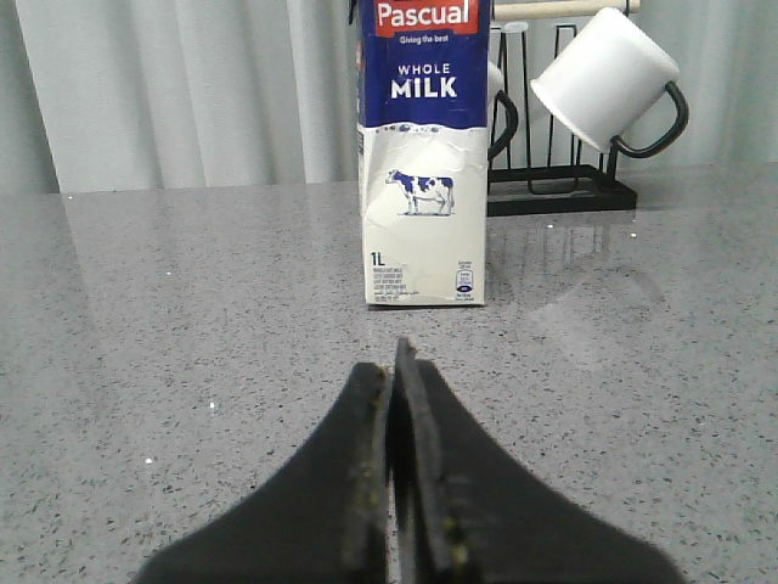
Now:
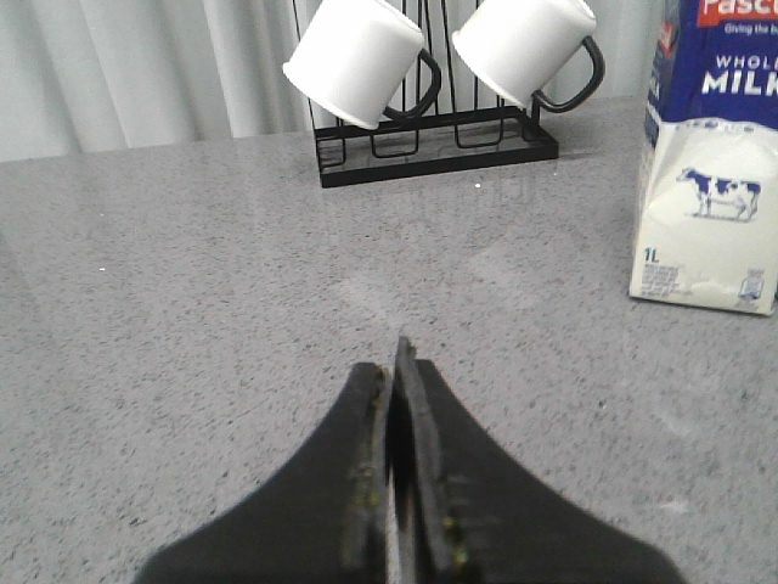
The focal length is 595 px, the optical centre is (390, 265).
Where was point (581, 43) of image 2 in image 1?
[664, 88]
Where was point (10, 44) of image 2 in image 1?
[113, 81]
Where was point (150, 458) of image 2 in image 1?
[193, 430]
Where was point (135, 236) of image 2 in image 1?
[203, 251]
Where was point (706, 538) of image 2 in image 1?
out of view
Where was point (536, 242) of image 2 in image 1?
[616, 274]
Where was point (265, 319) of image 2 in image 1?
[325, 321]
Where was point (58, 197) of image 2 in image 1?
[136, 219]
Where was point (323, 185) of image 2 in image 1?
hidden
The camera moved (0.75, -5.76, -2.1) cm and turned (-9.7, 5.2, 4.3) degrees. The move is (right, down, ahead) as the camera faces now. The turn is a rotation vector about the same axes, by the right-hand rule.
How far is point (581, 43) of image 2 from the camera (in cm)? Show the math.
Match in image 1: (664, 88)
Lens distortion: small
With the camera's turn undone = (664, 88) rotated by (9.7, -5.2, -4.3) degrees = (599, -39)
Parallax in y = -39 − 43 = -82 px
Pixels from centre = -39 − 265 = -304 px
Depth = (focal length × move down − pixels from centre × move ahead) / parallax = (595 × (-5.76) − (-304) × (-2.1)) / (-82) = (-3427.2 − 638.4) / (-82) = -4065.6 / (-82) = 49.6 cm
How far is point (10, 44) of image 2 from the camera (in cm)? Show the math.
Match in image 1: (113, 81)
Lens distortion: small
With the camera's turn undone = (113, 81) rotated by (9.7, -5.2, -4.3) degrees = (2, -23)
Parallax in y = -23 − 44 = -67 px
Pixels from centre = -23 − 265 = -288 px
Depth = (focal length × move down − pixels from centre × move ahead) / parallax = (595 × (-5.76) − (-288) × (-2.1)) / (-67) = (-3427.2 − 604.8) / (-67) = -4032 / (-67) = 60.2 cm
